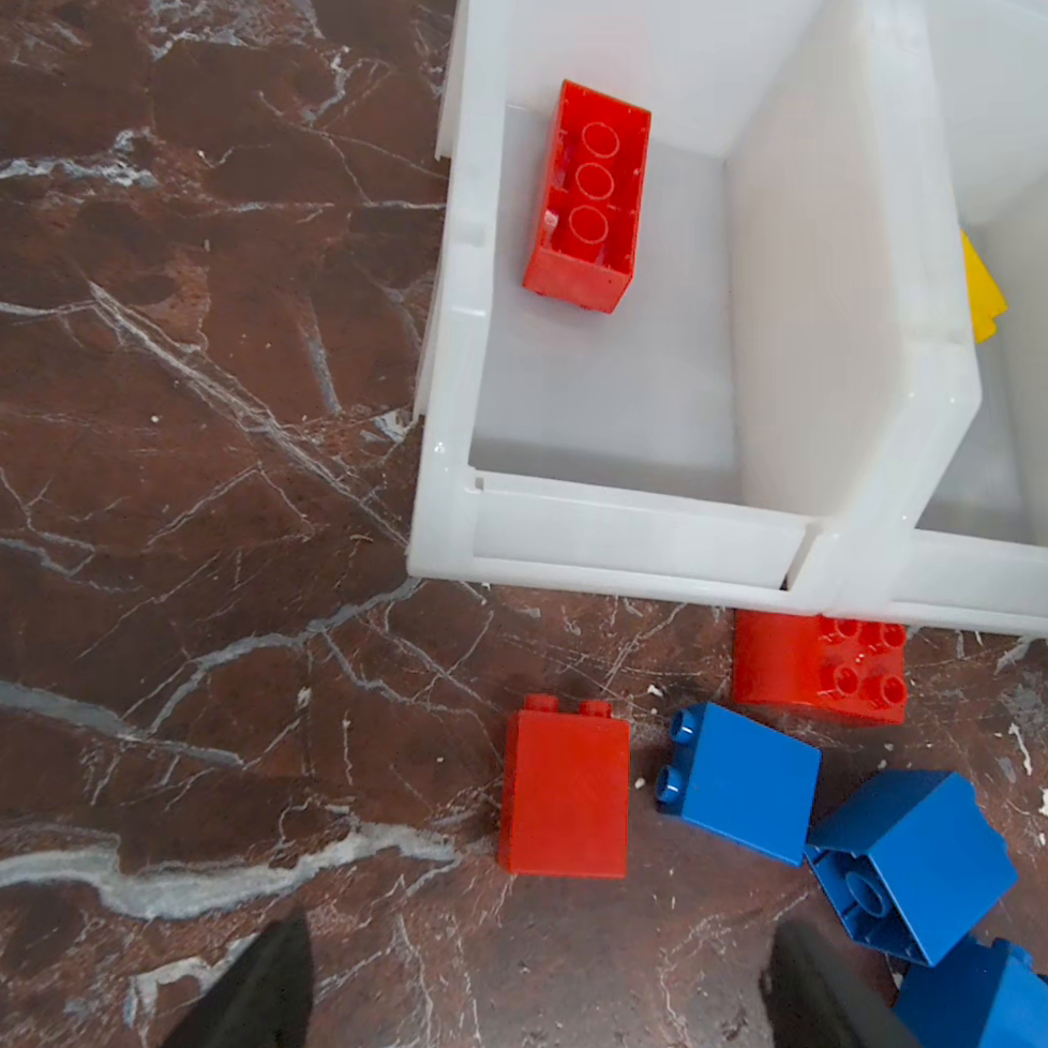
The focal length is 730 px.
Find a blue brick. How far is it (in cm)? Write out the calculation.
Pixel: (738, 779)
Edge pixels: (674, 752), (810, 809)
Span in the image = √((810 − 674)² + (809 − 752)²) = 147 px
Real span ≈ 4.2 cm
Depth = focal length × real span ÷ span in the image = 730 × 4.2 ÷ 147 = 20.9 cm
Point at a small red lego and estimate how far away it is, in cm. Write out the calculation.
Pixel: (810, 663)
Edge pixels: (734, 658), (903, 676)
Span in the image = √((903 − 734)² + (676 − 658)²) = 170 px
Real span ≈ 4.9 cm
Depth = focal length × real span ÷ span in the image = 730 × 4.9 ÷ 170 = 21.0 cm
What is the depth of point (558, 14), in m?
0.23
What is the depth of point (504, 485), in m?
0.18
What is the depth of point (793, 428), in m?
0.22
